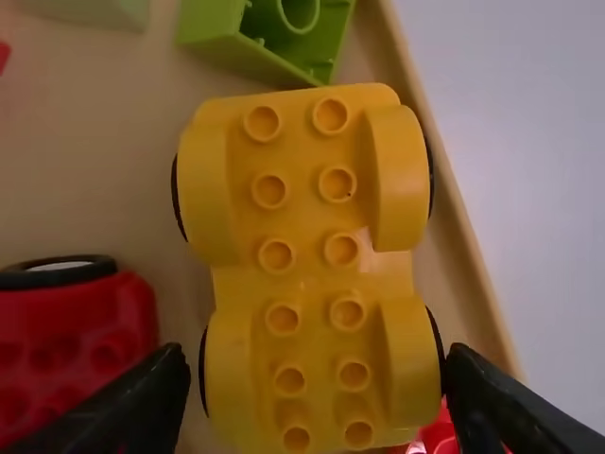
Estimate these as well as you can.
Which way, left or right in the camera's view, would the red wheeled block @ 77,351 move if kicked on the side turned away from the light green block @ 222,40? Right.
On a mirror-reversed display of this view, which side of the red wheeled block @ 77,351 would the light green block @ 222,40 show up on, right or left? Left.
